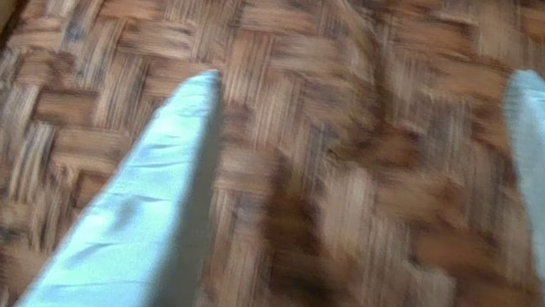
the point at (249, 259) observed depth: 17.0 cm
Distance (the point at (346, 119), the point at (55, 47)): 11.1 cm
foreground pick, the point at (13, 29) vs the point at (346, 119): the point at (346, 119)
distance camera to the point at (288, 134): 17.6 cm
